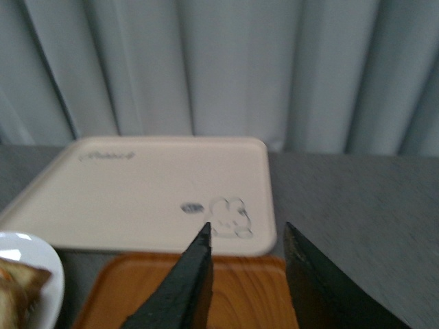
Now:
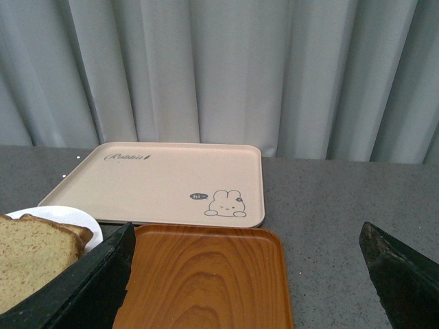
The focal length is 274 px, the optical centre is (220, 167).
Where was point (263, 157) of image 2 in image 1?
[270, 153]
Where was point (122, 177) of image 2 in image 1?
[99, 183]
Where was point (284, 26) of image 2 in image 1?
out of view
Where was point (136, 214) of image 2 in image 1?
[114, 236]
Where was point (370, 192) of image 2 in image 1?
[403, 198]
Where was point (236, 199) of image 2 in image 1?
[240, 212]
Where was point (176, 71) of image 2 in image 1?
[159, 50]
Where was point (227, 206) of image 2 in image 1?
[228, 222]
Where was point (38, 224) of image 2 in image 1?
out of view
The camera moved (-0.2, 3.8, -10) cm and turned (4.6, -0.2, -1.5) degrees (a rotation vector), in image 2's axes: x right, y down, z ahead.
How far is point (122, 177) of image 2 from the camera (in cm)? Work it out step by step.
In image 1: (99, 183)
Lens distortion: small
With the camera's turn undone = (99, 183) rotated by (-4.6, 0.2, 1.5) degrees = (99, 202)
Parallax in y = 202 − 177 = 25 px
Pixels from centre = 202 − 167 = 35 px
Depth = (focal length × move down − pixels from centre × move ahead) ÷ parallax = (274 × 3.8 − 35 × (-10)) ÷ 25 = (1041.2 − (-350)) ÷ 25 = 1391.2 ÷ 25 = 55.6 cm
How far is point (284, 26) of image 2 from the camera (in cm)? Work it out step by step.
In image 1: out of view, so can't triangulate
Depth ≈ 49.2 cm
